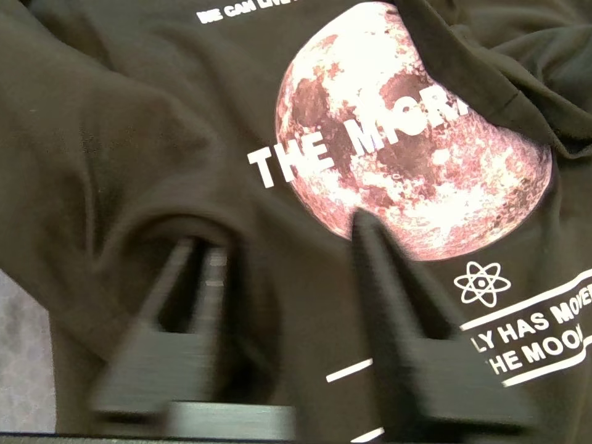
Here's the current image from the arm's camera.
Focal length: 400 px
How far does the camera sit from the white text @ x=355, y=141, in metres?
Around 0.201 metres

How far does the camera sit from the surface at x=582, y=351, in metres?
Around 0.180 metres

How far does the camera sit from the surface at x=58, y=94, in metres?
Around 0.130 metres

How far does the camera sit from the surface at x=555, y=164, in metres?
Around 0.200 metres

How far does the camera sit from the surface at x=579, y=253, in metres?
Around 0.193 metres

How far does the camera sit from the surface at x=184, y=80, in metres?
Around 0.193 metres

